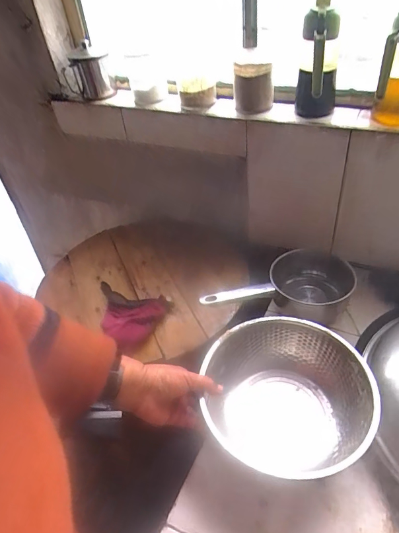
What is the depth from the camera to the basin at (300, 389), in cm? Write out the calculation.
Opposite edges: (198, 400), (380, 400)
Real size parallel to the image plane ≈ 27.4 cm
Size in the image = 380 - 198 = 182 px
Focal length ≈ 370 px
Distance from the camera = focal length × real size / size in the image = 370 × 27.4 / 182 = 55.7 cm
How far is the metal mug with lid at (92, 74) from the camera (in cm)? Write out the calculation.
Opposite edges: (85, 40), (85, 100)
Real size parallel to the image plane ≈ 13.2 cm
Size in the image = 100 - 40 = 60 px
Distance from the camera = focal length × real size / size in the image = 370 × 13.2 / 60 = 81.4 cm
